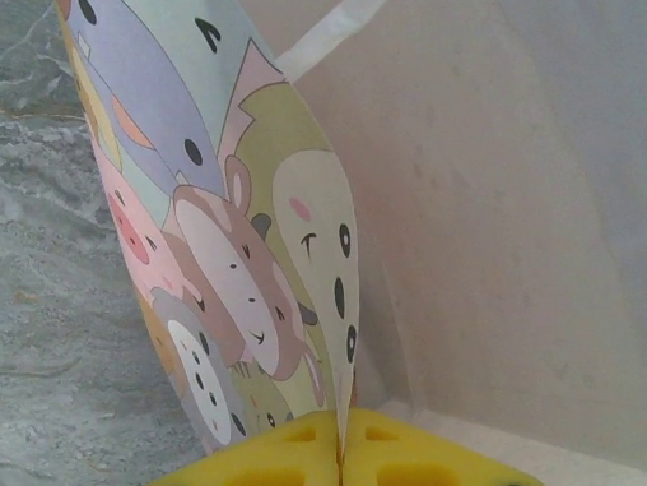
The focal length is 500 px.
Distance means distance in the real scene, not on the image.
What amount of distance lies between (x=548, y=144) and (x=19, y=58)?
32.8 centimetres

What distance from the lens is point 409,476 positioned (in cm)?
7.0

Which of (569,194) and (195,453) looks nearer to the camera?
(569,194)

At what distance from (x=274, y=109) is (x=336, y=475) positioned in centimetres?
5.0

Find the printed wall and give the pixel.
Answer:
(236, 262)

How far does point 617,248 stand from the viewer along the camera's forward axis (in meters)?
0.185

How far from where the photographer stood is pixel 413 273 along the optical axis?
21.9 cm

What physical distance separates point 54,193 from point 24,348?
0.319 ft

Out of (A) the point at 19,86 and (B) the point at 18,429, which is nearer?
(B) the point at 18,429

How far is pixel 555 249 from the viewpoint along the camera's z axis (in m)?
0.189

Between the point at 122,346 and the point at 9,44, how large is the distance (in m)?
0.211

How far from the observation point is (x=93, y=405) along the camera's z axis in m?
0.302

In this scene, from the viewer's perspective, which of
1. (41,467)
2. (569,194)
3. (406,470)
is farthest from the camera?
(41,467)

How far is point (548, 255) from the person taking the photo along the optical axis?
189 mm

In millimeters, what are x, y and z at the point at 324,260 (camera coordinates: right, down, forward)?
(0, 2, 68)

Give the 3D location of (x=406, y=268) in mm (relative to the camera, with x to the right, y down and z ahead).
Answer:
(37, 11, 220)

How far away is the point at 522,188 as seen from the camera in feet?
0.625

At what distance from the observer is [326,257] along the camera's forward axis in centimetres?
6.8
